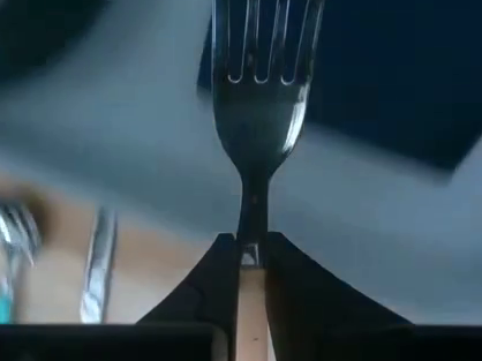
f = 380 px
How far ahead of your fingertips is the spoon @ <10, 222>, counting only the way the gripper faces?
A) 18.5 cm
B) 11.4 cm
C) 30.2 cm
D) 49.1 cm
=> B)
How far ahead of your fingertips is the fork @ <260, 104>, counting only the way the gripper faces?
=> 0.9 cm
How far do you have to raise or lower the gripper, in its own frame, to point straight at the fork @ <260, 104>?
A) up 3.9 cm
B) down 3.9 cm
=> A)
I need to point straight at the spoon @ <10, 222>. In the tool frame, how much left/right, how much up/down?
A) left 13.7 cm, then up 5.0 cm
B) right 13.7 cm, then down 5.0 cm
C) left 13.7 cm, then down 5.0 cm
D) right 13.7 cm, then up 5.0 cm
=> C)
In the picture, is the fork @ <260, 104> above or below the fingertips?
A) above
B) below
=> A)
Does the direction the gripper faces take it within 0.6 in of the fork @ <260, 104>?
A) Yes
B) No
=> B)
